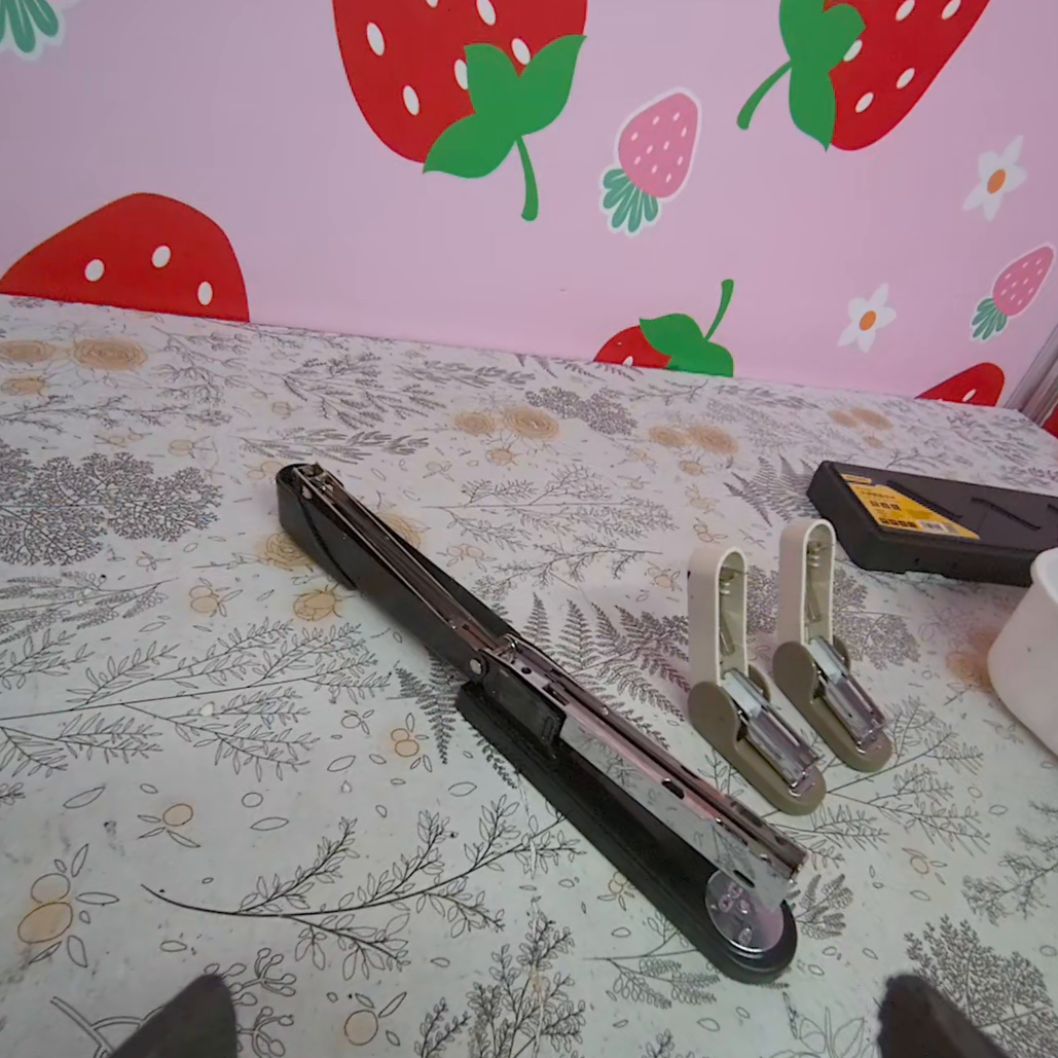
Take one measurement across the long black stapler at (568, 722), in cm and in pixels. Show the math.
Physical span ≈ 28.4 cm
Edge pixels: (301, 464), (796, 943)
Apparent span = √((796 - 301)² + (943 - 464)²) = 689 px
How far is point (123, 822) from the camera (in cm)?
22.3
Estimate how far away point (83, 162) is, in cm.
44.3
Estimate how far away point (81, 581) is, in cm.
28.9
